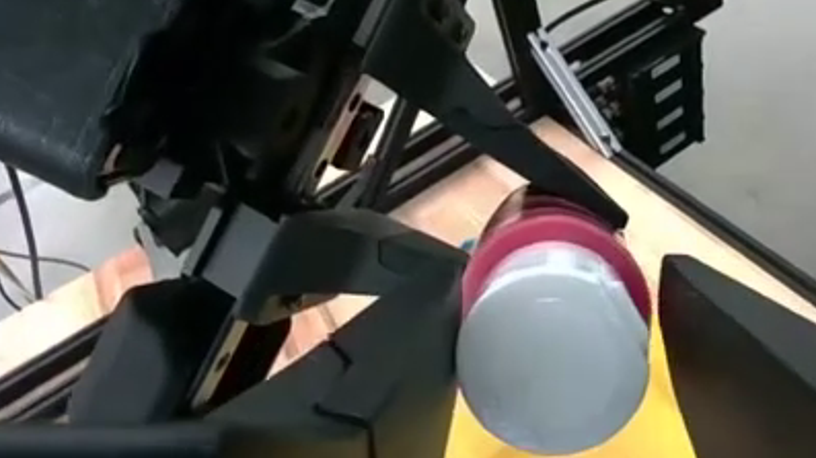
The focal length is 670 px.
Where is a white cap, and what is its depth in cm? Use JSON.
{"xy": [555, 331], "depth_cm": 8.9}
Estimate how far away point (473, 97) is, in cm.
16.4
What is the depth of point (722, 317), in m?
0.082
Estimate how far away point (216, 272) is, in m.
0.159
